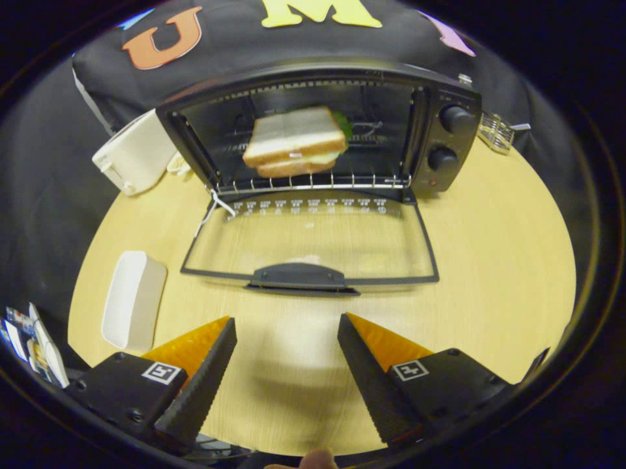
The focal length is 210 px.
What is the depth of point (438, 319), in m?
0.161
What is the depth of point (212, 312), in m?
0.219
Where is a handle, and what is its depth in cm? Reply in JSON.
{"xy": [299, 277], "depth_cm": 18.2}
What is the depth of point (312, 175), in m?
0.243
